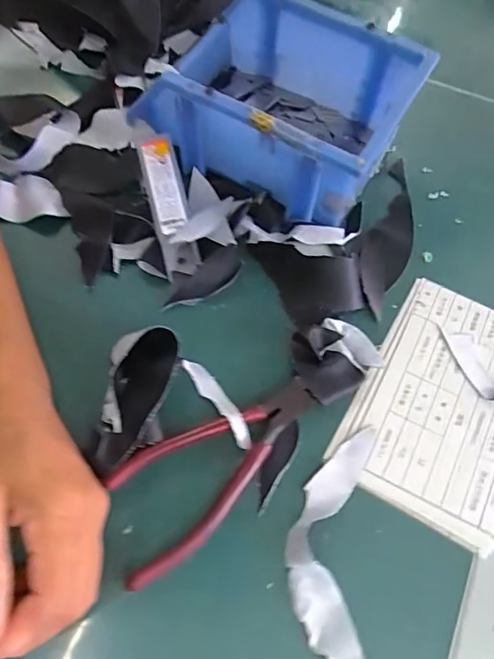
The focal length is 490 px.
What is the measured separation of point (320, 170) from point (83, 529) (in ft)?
0.769

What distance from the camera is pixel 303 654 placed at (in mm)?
243

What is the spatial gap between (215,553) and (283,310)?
0.511 ft

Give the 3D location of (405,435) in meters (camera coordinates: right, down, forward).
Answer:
(0.096, 0.064, 0.292)

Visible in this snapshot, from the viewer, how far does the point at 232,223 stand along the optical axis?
332 millimetres

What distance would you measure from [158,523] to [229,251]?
0.174 meters

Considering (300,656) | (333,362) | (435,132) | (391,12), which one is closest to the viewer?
(300,656)

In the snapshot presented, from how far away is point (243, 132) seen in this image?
310mm

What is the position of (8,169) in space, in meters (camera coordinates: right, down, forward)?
(-0.179, -0.119, 0.366)

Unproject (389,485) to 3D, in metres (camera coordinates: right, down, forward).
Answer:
(0.083, 0.091, 0.280)

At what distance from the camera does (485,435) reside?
0.294 meters

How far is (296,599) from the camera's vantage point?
25.2 cm

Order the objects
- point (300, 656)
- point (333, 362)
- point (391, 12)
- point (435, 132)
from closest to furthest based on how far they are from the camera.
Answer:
point (300, 656), point (333, 362), point (435, 132), point (391, 12)

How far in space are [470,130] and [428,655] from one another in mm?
380

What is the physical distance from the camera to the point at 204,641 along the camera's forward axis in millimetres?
256

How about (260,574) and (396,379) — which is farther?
(396,379)

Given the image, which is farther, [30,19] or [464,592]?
[30,19]

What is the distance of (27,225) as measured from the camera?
0.345 m

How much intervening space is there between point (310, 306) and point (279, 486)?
11.6cm

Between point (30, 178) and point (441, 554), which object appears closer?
point (441, 554)

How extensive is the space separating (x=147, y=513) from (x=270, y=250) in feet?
0.610

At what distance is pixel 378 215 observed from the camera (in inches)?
14.25

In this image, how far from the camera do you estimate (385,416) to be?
295 mm
